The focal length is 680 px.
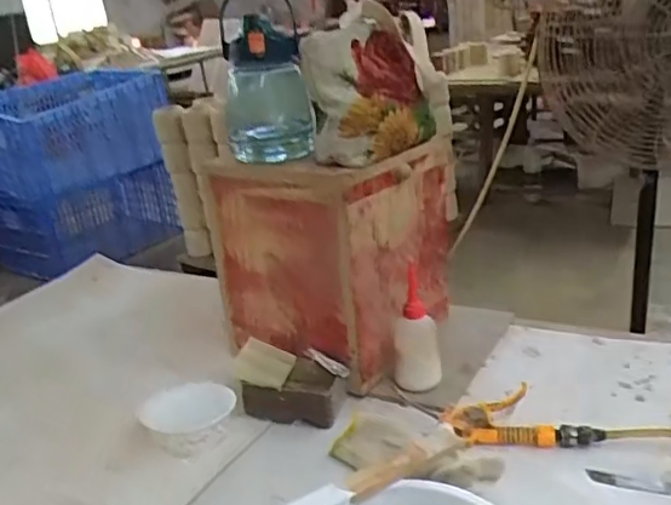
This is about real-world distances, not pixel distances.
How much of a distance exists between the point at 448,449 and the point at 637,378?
373 millimetres

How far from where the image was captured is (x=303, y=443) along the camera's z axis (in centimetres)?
84.3

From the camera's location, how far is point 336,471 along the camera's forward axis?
78.7cm

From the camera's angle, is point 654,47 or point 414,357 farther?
point 654,47

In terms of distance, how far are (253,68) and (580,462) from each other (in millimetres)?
630

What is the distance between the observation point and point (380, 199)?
34.67 inches

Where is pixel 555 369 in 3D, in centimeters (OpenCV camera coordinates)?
(30.5, 16.3, 93.5)

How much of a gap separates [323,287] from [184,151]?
2130mm

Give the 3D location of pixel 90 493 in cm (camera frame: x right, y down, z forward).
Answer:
(-28.0, 27.6, 77.4)

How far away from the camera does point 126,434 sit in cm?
86.5

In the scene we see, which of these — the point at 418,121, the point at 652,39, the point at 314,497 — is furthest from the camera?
the point at 652,39

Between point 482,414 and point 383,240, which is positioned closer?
point 482,414

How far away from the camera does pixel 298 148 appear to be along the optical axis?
0.923 meters

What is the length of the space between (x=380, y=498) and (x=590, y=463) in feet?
0.909

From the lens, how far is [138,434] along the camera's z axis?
854mm

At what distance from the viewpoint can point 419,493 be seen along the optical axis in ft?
2.023

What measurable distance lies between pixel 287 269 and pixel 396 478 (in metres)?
0.366

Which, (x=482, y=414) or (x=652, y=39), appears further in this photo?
(x=652, y=39)

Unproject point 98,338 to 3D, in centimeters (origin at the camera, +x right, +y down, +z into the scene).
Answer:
(-39.1, 14.2, 111.8)

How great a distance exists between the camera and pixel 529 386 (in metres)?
0.883

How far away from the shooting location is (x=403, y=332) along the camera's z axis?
0.894 meters

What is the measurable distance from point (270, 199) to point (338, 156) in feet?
0.374

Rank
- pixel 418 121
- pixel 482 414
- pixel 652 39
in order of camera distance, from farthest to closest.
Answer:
pixel 652 39, pixel 418 121, pixel 482 414
